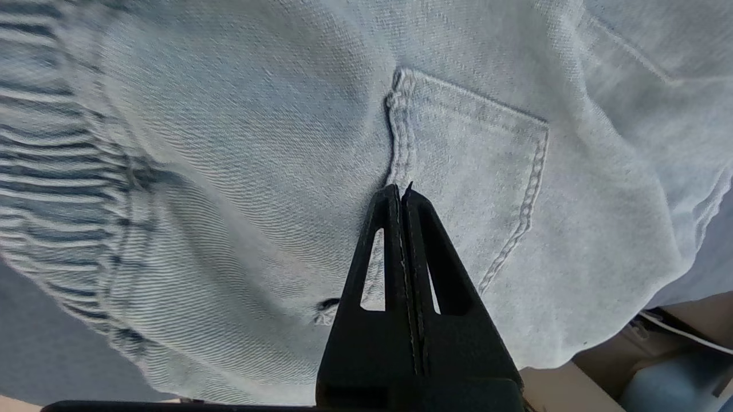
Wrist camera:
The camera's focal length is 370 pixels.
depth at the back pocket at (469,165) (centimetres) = 20.4
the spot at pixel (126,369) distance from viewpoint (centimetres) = 22.8
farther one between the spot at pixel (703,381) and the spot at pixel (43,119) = spot at pixel (703,381)
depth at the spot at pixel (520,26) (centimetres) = 18.0
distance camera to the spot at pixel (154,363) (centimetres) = 15.0
